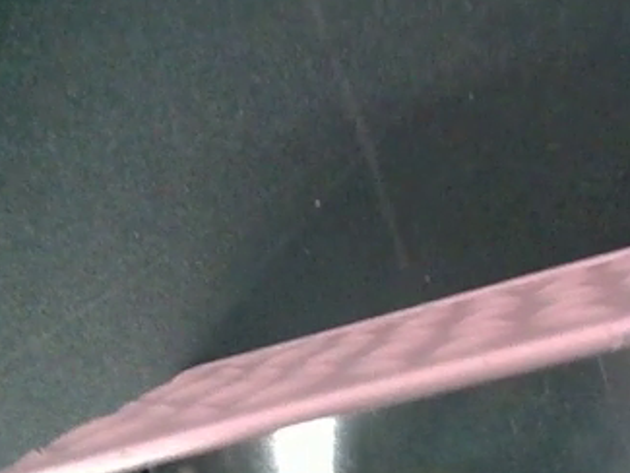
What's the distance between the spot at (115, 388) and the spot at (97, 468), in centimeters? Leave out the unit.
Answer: 5.6
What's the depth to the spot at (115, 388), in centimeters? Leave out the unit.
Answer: 11.9
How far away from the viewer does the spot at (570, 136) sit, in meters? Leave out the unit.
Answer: 0.098
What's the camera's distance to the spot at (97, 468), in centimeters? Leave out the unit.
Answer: 6.4
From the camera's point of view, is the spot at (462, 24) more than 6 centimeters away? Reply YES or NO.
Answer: YES.
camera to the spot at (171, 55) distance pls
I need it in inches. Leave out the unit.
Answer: 4.5
